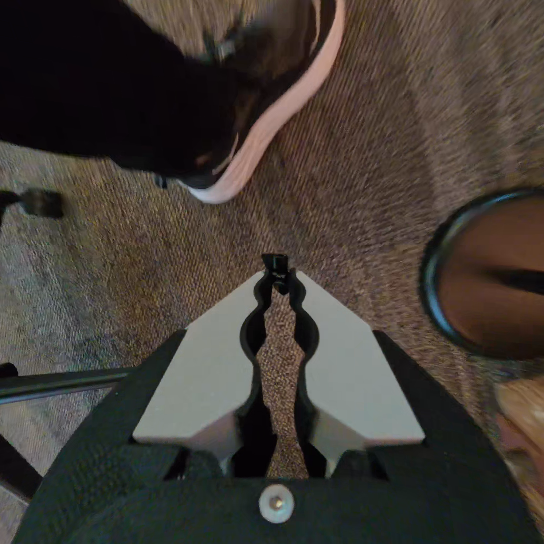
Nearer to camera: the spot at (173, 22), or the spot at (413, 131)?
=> The spot at (413, 131).
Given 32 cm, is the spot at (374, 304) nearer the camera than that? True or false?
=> False.
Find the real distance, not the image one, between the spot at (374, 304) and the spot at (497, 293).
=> 16.6 cm.
